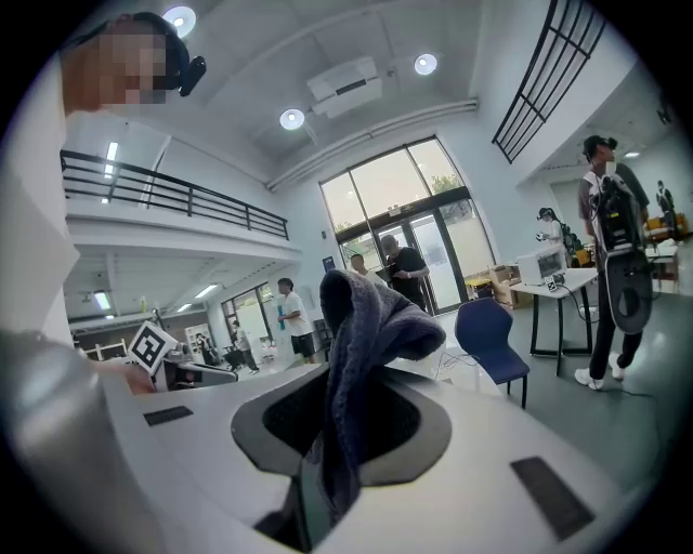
<question>How far does point x=266, y=365 lie from the point of view of this shot?</question>
<answer>3.99 m</answer>
<question>Point x=488, y=207 closer than 1.6 m to the lens?</question>
<answer>no</answer>
<question>i need the depth for point x=317, y=229</question>
<answer>4.09 m</answer>
<question>distance camera point x=275, y=141</question>
<answer>3.22 m</answer>
<question>what depth is point x=419, y=241 at</question>
<answer>3.69 m</answer>
<question>In this picture, how far from the camera is point x=341, y=153?</question>
<answer>3.66 m</answer>
<question>Let me know the depth of point x=434, y=170.</question>
<answer>3.44 m</answer>
